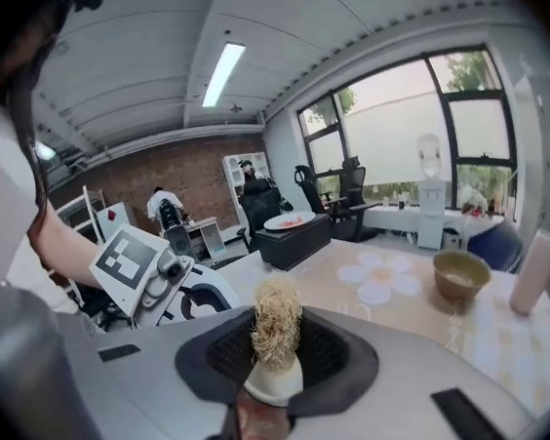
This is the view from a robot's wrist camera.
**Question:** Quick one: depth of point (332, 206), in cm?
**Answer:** 170.8

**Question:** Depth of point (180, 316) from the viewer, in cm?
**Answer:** 13.1

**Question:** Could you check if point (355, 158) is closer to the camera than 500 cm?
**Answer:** Yep.

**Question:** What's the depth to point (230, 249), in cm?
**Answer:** 289.5

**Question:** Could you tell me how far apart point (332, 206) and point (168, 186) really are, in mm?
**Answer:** 2974

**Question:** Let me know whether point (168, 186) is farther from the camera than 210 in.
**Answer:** Nope.

